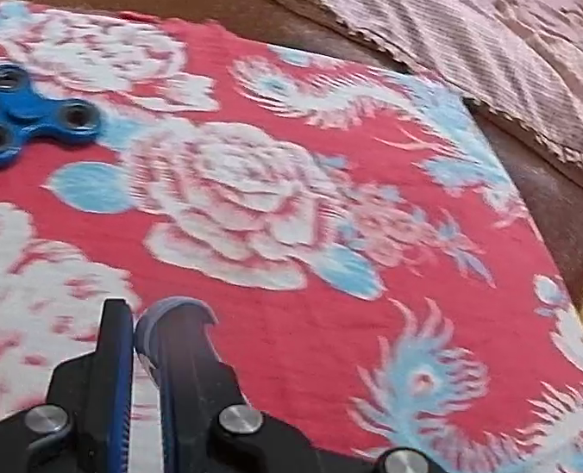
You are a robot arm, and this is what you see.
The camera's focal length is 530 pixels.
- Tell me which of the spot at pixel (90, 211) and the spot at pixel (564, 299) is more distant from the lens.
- the spot at pixel (564, 299)
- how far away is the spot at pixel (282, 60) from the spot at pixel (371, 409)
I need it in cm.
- 24.7cm
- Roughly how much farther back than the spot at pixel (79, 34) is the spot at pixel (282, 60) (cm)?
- 6.8cm
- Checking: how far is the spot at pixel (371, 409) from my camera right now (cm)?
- 21.6cm
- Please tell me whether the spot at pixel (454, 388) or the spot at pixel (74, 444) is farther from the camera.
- the spot at pixel (454, 388)
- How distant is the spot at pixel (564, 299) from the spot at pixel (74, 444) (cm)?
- 33.7cm
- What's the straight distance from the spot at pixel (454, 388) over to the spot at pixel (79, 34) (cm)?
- 29.4cm
